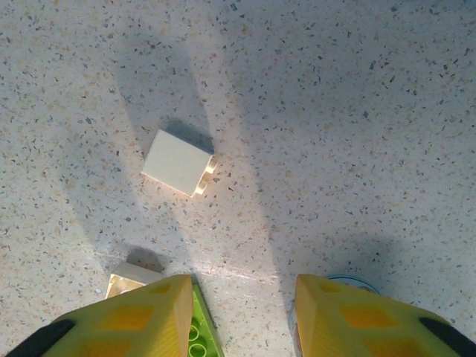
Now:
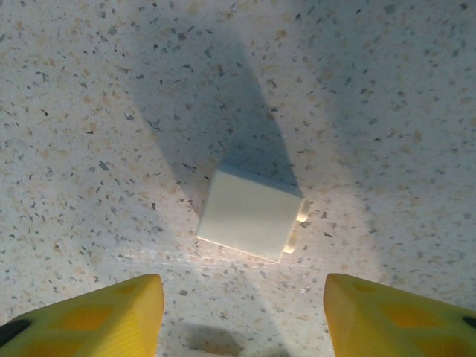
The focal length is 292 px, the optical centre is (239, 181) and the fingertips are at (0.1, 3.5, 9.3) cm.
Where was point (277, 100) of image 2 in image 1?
[206, 95]
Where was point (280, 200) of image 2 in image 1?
[197, 155]
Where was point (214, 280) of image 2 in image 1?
[151, 212]
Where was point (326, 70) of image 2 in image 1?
[238, 81]
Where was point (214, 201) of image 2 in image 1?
[154, 151]
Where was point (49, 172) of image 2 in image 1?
[50, 119]
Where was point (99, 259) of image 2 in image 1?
[72, 186]
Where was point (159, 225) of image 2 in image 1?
[119, 167]
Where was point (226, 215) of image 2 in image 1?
[161, 160]
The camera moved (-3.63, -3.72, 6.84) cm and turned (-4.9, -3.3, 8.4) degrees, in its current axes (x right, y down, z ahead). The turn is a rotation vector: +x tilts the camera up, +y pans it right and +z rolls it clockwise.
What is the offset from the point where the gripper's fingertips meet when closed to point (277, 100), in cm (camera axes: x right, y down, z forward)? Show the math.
In image 1: (206, 95)
Lens distortion: small
Corrected for the turn = (206, 95) rotated by (4.9, 3.3, -8.4) degrees = (208, 73)
Disparity in x = 208 - 277 = -69 px
Pixels from centre = 208 - 239 = -31 px
Depth = (focal length * move right - pixels from centre * move ahead) / disparity = (292 * (-3.63) - (-31) * 6.84) / (-69) = (-1059.96 - (-212.04)) / (-69) = -847.92 / (-69) = 12.3 cm
Right of the camera = (x - centre x) * depth / focal length = (277 - 239) * 12.3 / 292 = 1.6 cm
Down from the camera = (y - centre y) * depth / focal length = (100 - 181) * 12.3 / 292 = -3.4 cm
From the fingertips = (right, down, depth) - fingertips = (1.6, -3.4, 12.3) - (0.1, 3.5, 9.3) = (1.5, -6.9, 3.0) cm
Between the fingers? no
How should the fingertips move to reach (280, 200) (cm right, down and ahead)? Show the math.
In image 1: (197, 155)
Lens distortion: small
Corrected for the turn = (197, 155) rotated by (4.9, 3.3, -8.4) degrees = (208, 135)
Disparity in x = 208 - 280 = -72 px
Pixels from centre = 208 - 239 = -31 px
Depth = (focal length * move right - pixels from centre * move ahead) / disparity = (292 * (-3.63) - (-31) * 6.84) / (-72) = (-1059.96 - (-212.04)) / (-72) = -847.92 / (-72) = 11.8 cm
Right of the camera = (x - centre x) * depth / focal length = (280 - 239) * 11.8 / 292 = 1.7 cm
Down from the camera = (y - centre y) * depth / focal length = (200 - 181) * 11.8 / 292 = 0.8 cm
From the fingertips = (right, down, depth) - fingertips = (1.7, 0.8, 11.8) - (0.1, 3.5, 9.3) = (1.6, -2.7, 2.5) cm
Between the fingers? no
